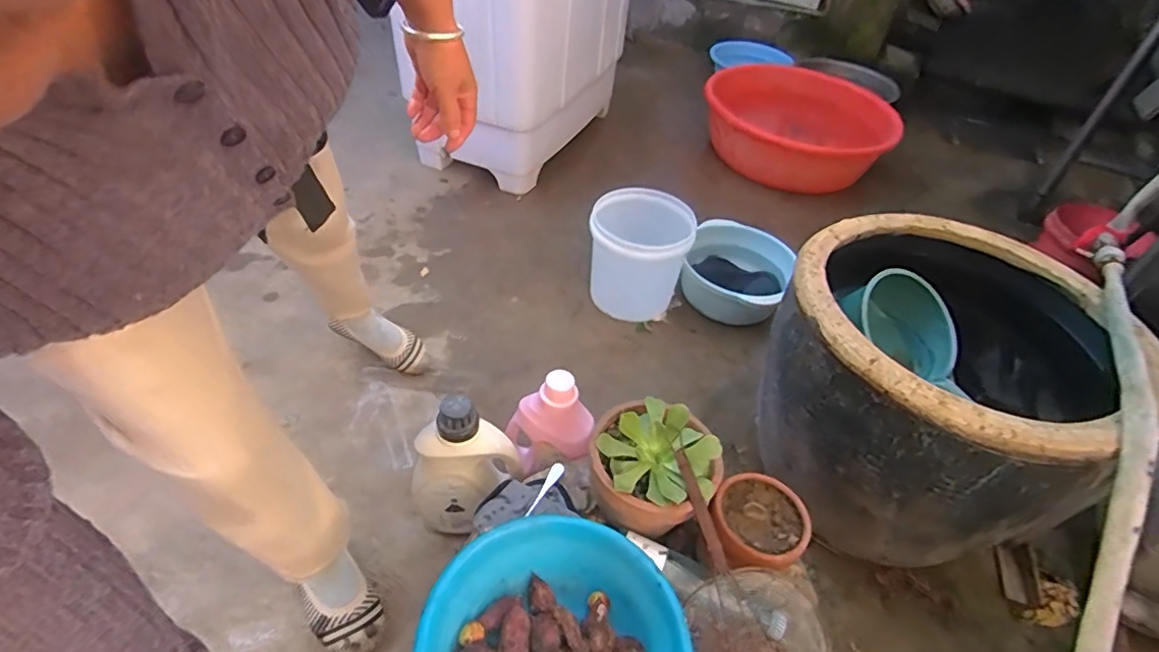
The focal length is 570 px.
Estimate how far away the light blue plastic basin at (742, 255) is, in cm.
154.5
